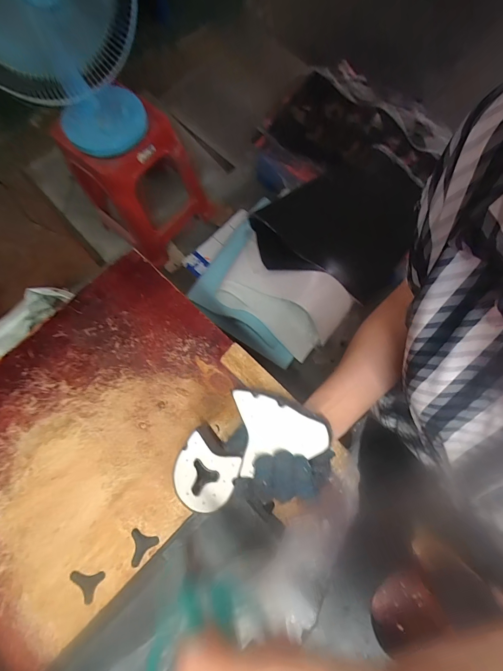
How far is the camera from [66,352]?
466 mm

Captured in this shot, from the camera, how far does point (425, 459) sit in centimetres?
45.6

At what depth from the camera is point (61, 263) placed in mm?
1483

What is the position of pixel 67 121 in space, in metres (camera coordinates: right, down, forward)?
(-0.514, -0.596, 0.916)

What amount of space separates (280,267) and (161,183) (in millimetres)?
538

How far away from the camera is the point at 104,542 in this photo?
0.399 meters

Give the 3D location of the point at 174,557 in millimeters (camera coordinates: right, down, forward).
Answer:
(-91, 261, 388)

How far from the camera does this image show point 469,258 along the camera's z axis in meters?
0.217

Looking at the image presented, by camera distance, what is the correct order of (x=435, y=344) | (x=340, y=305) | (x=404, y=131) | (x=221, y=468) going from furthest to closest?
(x=404, y=131), (x=340, y=305), (x=221, y=468), (x=435, y=344)

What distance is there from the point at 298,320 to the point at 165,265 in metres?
0.656

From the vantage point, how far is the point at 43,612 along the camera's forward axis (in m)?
0.378

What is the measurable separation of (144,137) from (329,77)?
919 millimetres

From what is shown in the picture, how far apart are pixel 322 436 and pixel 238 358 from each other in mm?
150

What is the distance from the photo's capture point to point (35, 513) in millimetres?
410

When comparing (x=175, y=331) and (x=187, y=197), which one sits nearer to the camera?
(x=175, y=331)

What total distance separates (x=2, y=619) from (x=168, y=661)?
200mm

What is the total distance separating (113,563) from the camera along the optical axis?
0.391 meters

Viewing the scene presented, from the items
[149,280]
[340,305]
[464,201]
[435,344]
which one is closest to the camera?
[464,201]

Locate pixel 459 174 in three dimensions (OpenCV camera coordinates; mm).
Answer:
(135, -104, 213)

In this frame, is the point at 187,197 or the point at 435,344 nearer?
the point at 435,344

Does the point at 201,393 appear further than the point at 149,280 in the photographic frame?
No

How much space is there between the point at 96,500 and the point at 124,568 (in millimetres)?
85

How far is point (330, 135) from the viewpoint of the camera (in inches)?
52.38
